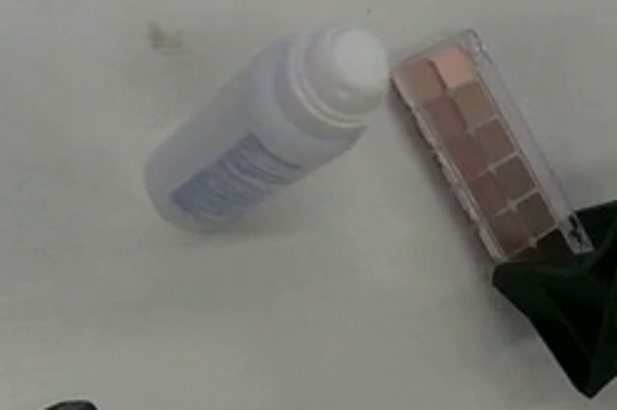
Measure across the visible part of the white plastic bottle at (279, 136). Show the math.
Real size ≈ 4.0 cm
Edges: (228, 81), (311, 171)
Size in the image = √((311 − 228)² + (171 − 81)²) = 122 px
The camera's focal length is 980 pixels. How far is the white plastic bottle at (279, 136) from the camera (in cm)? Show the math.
Depth = focal length × real size ÷ size in the image = 980 × 4.0 ÷ 122 = 32.1 cm
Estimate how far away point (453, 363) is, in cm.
47.8
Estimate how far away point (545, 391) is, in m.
0.506
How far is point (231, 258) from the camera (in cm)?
42.5
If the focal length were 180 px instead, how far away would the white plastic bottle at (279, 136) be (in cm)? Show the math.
Depth = focal length × real size ÷ size in the image = 180 × 4.0 ÷ 122 = 5.9 cm
